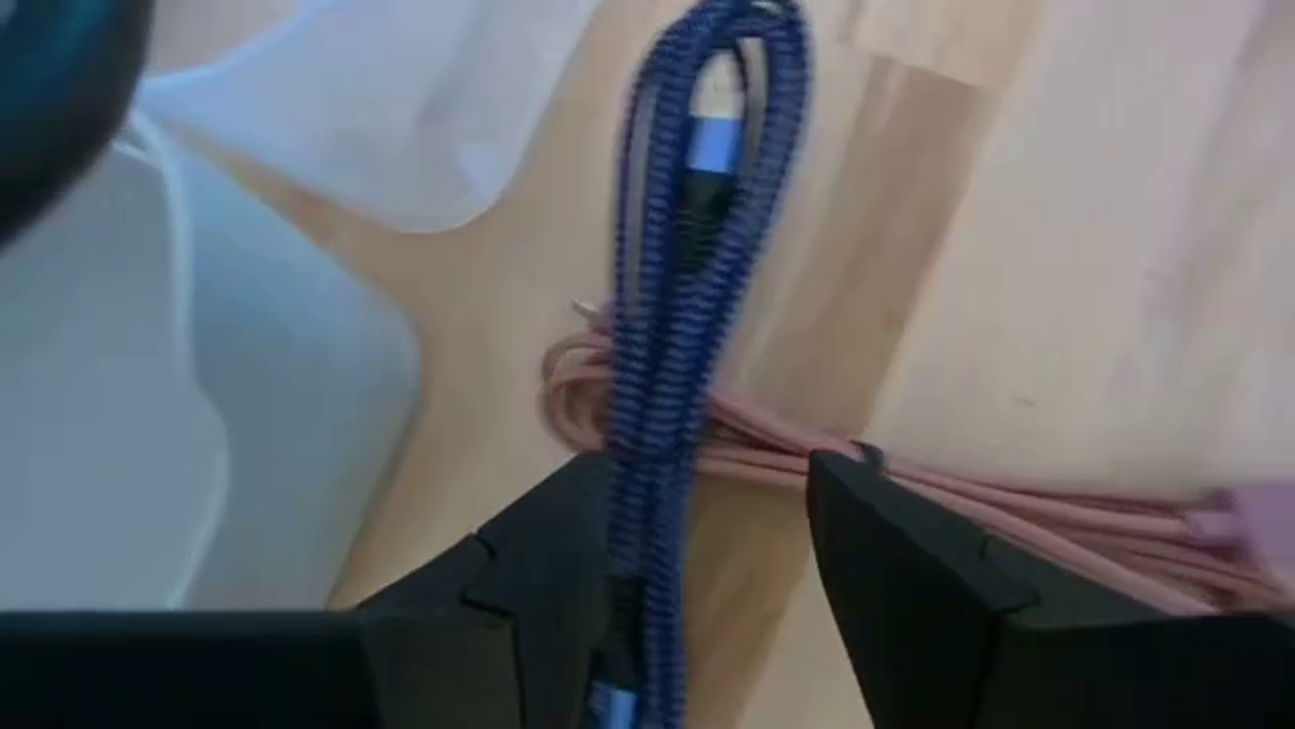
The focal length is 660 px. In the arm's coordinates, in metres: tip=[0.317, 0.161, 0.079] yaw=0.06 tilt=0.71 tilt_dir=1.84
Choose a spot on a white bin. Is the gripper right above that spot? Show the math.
White bin: at (379, 94)
Going straight down, the gripper lands at: (728, 513)
Gap right in the picture: about -0.083 m
Gap up in the picture: about 0.103 m
Picture right, in the arm's axes = (cos(yaw), sin(yaw)) = (cos(0.06), sin(0.06)) = (0.998, 0.060)
Picture up, in the arm's axes = (-sin(yaw), cos(yaw)) = (-0.060, 0.998)
Move = gap right * picture right + gap up * picture up = -0.083 * (0.998, 0.060) + 0.103 * (-0.060, 0.998) = (-0.089, 0.098) m
New position = tip + move = (0.317, 0.161) + (-0.089, 0.098) = (0.228, 0.259) m
Length of the move = sqrt((-0.089)^2 + 0.098^2) = 0.132 m
Lined up (within 0.02 m)? 0.132 >= 0.02, so no
